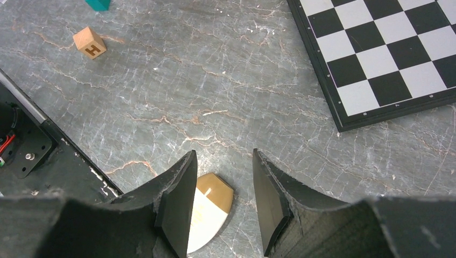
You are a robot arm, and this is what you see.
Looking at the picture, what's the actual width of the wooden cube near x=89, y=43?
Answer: 0.038 meters
